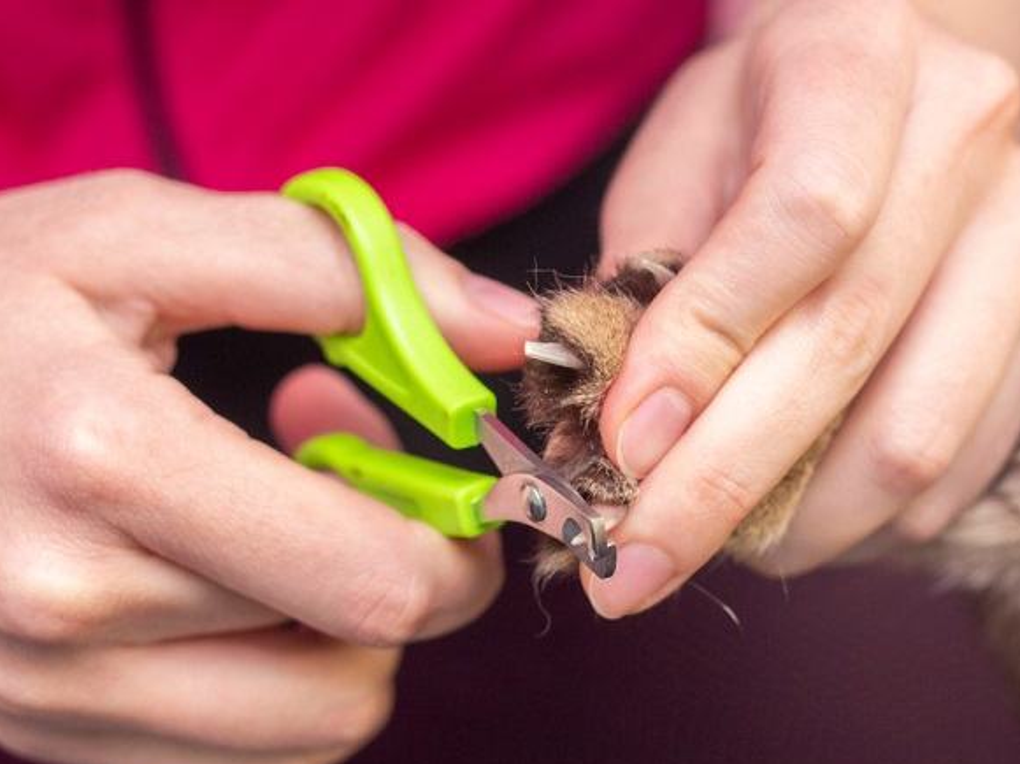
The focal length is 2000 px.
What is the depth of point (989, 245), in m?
0.327
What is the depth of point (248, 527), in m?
0.302
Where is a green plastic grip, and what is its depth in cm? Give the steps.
Location: (394, 317)
Edges: (320, 169), (457, 446)
Span in the image = √((457 − 320)² + (446 − 169)²) = 309 px
Physical span ≈ 4.8 cm
Distance = focal length × physical span ÷ span in the image = 2000 × 4.8 ÷ 309 = 31.1 cm
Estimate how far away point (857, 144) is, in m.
0.302
